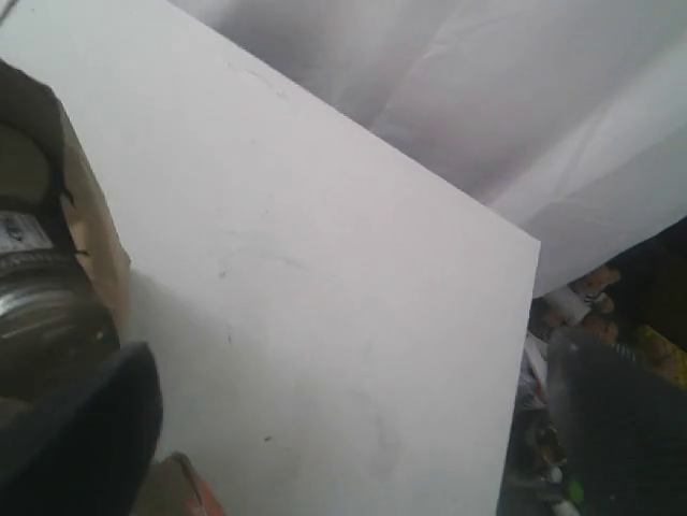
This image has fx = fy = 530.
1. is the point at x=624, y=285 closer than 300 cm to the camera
yes
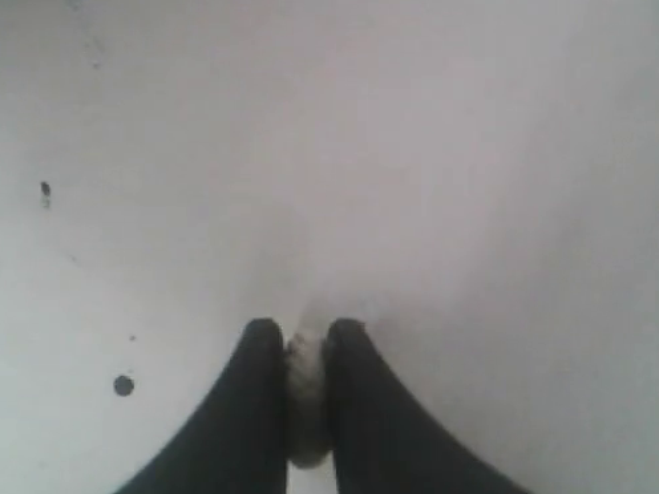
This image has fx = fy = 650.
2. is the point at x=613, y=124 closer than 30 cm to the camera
yes
